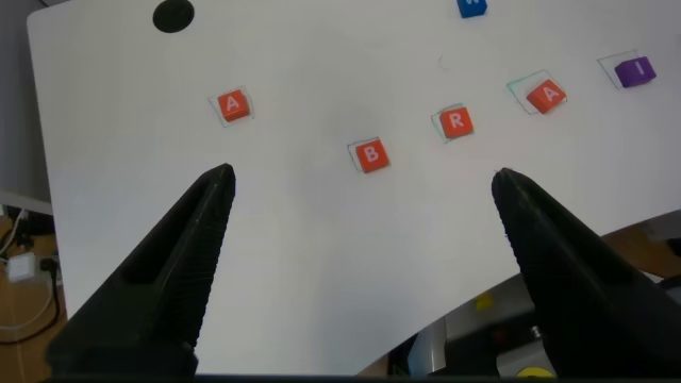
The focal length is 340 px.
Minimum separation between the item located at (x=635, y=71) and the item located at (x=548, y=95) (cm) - 8.1 cm
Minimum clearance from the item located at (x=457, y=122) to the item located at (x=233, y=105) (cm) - 22.9 cm
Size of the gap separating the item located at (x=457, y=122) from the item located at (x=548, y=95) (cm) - 8.3 cm
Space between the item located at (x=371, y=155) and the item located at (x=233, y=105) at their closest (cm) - 14.0 cm
